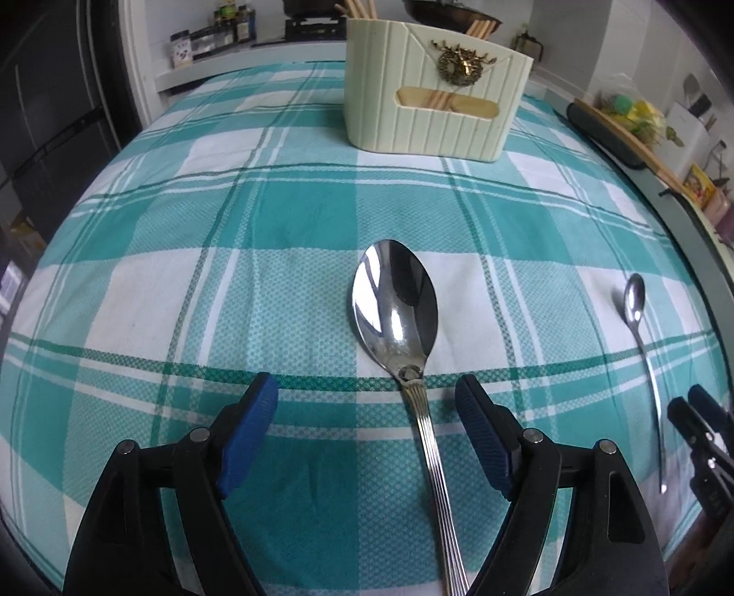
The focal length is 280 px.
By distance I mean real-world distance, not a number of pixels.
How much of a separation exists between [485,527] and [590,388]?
98mm

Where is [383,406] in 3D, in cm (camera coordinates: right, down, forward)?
(0.8, 4.4, 11.4)

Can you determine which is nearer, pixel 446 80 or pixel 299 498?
pixel 299 498

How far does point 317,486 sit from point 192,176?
0.249 metres

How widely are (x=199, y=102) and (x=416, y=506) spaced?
0.567 metres

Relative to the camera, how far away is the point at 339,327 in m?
0.132

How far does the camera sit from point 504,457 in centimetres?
6.4

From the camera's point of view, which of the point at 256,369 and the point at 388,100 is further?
the point at 388,100

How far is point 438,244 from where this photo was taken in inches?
6.55

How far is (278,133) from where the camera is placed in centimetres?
23.9

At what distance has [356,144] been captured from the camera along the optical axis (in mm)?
223

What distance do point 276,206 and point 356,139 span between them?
10.4 centimetres

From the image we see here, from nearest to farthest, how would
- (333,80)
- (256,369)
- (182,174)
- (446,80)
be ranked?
(256,369)
(446,80)
(182,174)
(333,80)

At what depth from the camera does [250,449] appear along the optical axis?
7.8 centimetres

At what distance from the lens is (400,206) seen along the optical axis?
0.183 metres

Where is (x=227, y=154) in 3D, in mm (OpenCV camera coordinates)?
(-128, -140, 216)

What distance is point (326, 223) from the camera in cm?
16.9
